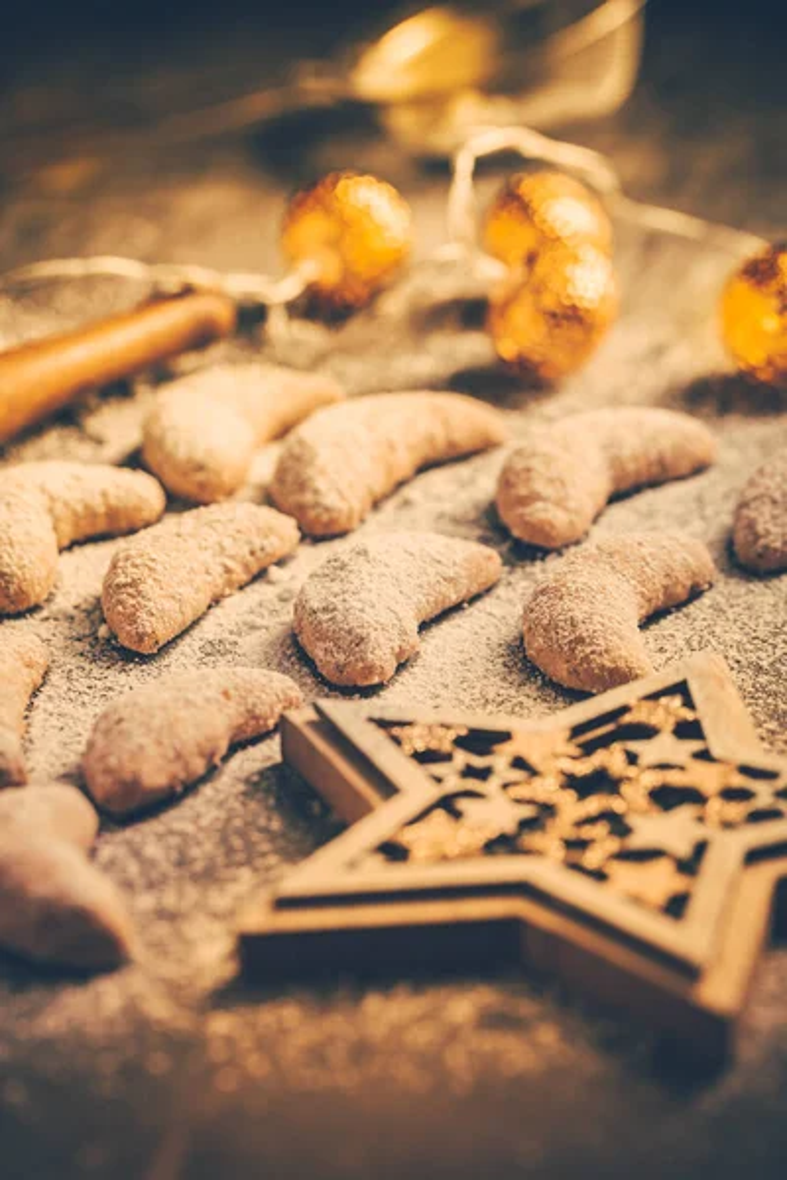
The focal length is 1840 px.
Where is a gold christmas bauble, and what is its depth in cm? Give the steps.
Location: (553, 311)
Opposite edges: (508, 364), (603, 252)
Span in pixels = √((603 − 508)² + (364 − 252)²) = 147 px
Physical span ≈ 3.5 cm
Distance from the camera = focal length × physical span ÷ span in pixels = 1840 × 3.5 ÷ 147 = 43.8 cm
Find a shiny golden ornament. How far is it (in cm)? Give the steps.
Location: (349, 236)
Opposite edges: (339, 309), (357, 174)
Span in pixels = √((357 − 339)² + (309 − 174)²) = 136 px
Physical span ≈ 3.6 cm
Distance from the camera = focal length × physical span ÷ span in pixels = 1840 × 3.6 ÷ 136 = 48.7 cm
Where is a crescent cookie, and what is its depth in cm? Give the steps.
Location: (372, 453)
Opposite edges: (272, 496), (486, 406)
Span in pixels = √((486 − 272)² + (496 − 406)²) = 232 px
Physical span ≈ 5.2 cm
Distance from the camera = focal length × physical span ÷ span in pixels = 1840 × 5.2 ÷ 232 = 41.2 cm
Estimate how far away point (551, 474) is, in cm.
40.2
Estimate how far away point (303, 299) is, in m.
0.50
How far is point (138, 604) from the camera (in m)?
0.37
